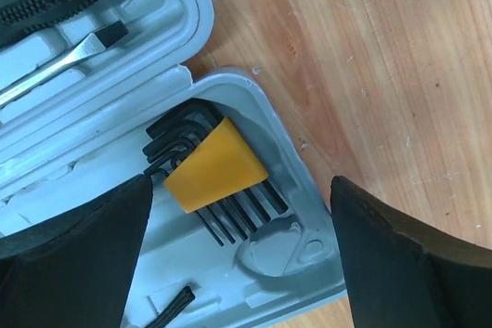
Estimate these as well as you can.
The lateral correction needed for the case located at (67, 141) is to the left.
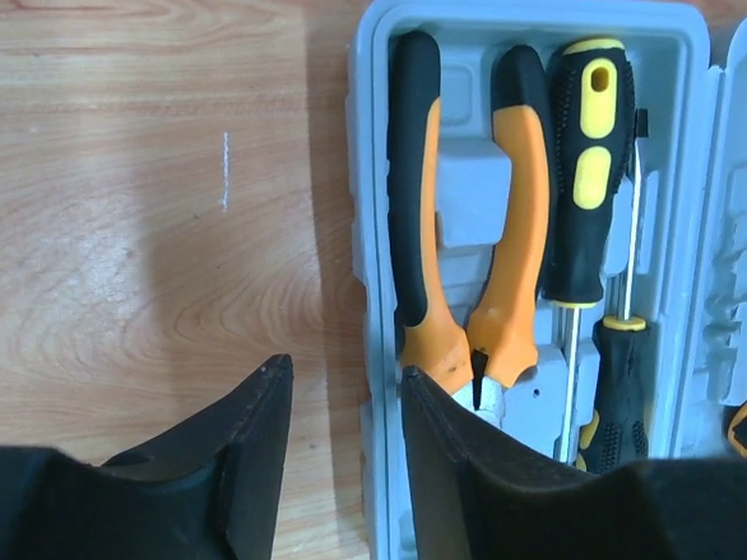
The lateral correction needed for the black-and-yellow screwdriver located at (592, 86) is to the right.
